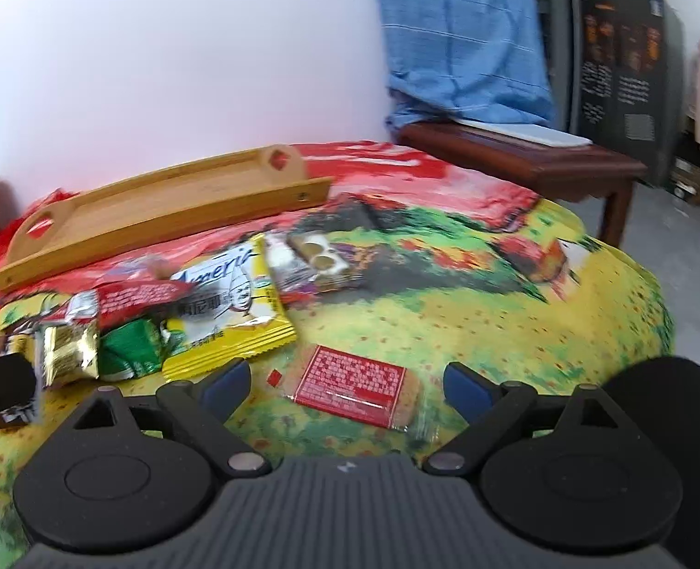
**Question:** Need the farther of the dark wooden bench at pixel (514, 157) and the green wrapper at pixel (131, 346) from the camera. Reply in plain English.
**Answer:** The dark wooden bench is further away.

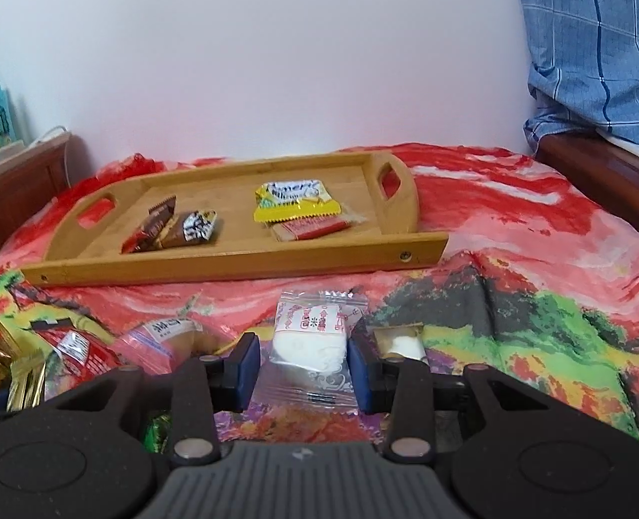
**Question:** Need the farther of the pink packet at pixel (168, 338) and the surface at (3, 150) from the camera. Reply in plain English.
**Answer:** The surface at (3, 150) is further away.

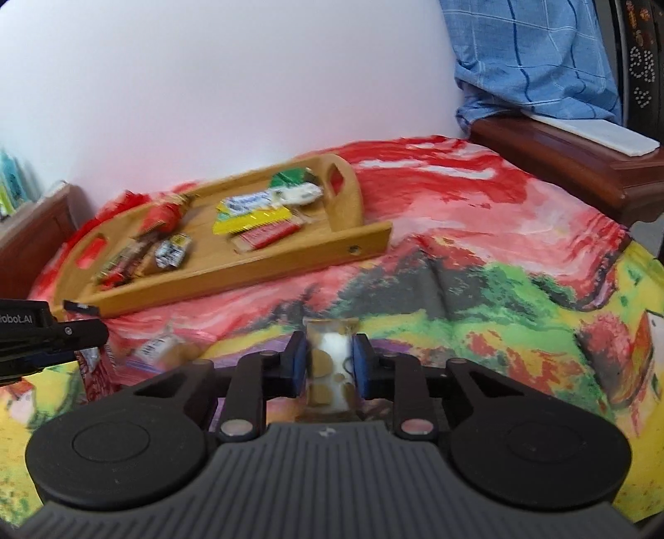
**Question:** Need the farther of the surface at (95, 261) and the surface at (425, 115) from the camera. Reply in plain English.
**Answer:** The surface at (425, 115) is further away.

